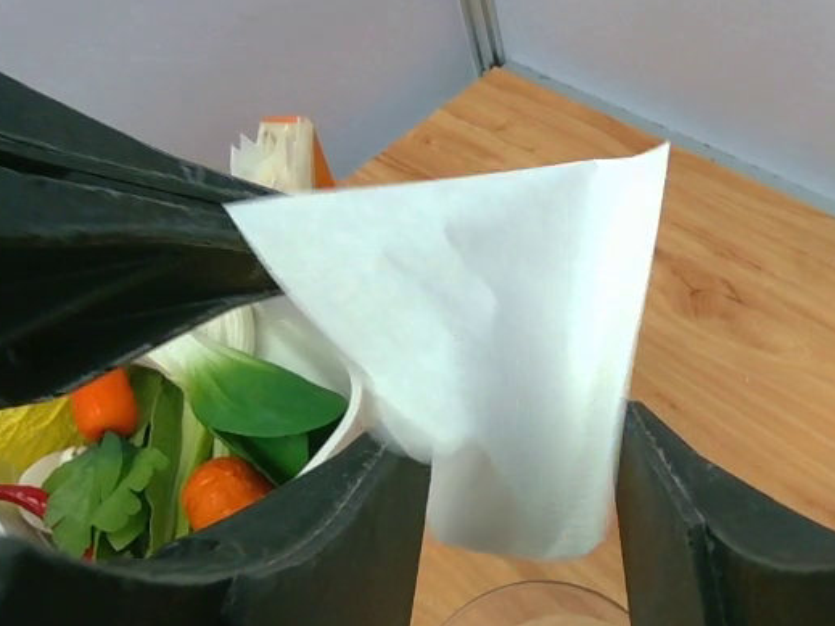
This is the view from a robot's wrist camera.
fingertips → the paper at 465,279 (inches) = 1.2
